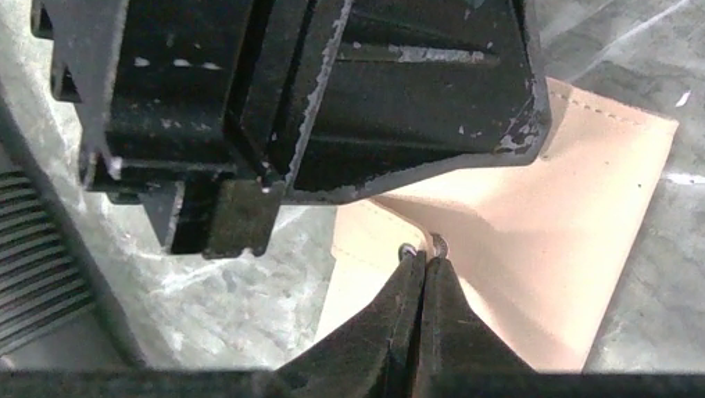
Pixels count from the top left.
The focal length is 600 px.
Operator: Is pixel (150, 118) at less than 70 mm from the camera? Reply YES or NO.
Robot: YES
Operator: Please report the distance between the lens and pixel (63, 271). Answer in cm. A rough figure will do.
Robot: Depth: 25 cm.
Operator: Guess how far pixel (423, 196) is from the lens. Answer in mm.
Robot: Around 167 mm.
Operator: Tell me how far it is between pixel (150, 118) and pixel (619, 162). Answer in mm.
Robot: My estimate is 124 mm.
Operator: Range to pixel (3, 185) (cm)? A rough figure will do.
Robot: Maybe 24 cm.
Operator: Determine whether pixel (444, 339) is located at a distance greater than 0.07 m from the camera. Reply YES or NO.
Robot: YES
